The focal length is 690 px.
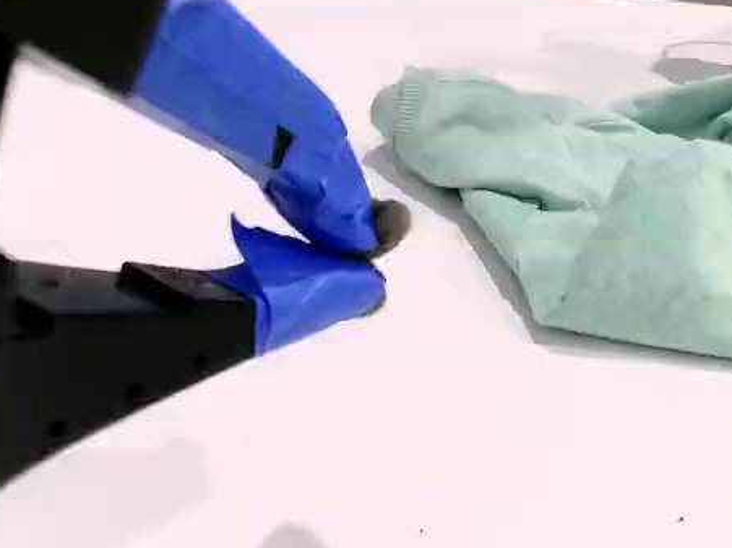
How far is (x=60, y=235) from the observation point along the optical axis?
0.863ft

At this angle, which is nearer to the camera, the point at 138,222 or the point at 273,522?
the point at 273,522

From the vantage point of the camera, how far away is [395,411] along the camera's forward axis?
0.565ft

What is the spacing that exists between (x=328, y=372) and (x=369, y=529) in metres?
0.053

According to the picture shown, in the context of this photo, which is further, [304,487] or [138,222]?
[138,222]

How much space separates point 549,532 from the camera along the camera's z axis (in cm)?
13.9

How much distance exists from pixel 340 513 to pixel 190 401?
54 mm

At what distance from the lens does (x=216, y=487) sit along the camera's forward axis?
0.157 metres

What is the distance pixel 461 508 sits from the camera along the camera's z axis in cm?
14.5

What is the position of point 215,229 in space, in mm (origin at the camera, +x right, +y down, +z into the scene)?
(-53, -18, 261)

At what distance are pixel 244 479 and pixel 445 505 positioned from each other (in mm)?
45

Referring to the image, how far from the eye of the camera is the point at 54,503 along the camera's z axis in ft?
0.519

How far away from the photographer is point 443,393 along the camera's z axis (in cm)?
17.6

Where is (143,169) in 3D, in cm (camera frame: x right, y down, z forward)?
(-9.2, -4.8, 31.1)

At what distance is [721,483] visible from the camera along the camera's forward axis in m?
0.144

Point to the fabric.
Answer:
(711,227)

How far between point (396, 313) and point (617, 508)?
0.292 feet
